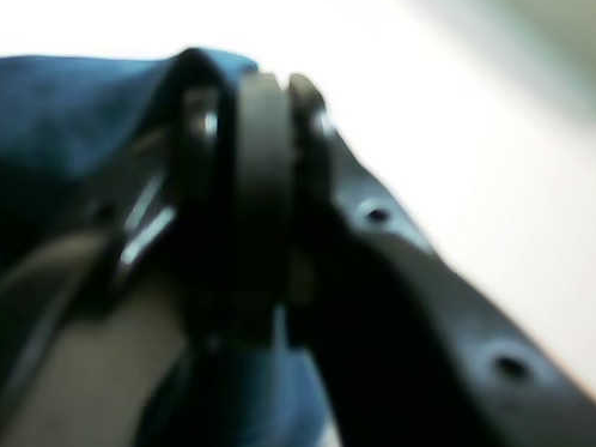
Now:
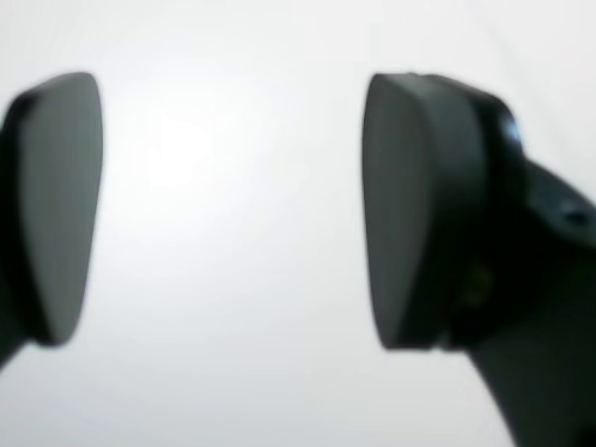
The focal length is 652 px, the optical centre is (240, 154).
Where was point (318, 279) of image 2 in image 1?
hidden
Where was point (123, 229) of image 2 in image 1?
out of view
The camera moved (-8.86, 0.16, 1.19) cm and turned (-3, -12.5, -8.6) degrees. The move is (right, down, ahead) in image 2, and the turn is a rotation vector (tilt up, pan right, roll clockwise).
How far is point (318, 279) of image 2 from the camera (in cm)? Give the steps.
In image 1: hidden, so can't triangulate
Depth by eye ≈ 30.2 cm
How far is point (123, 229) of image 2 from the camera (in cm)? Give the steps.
In image 1: out of view, so can't triangulate
Depth by eye ≈ 27.7 cm
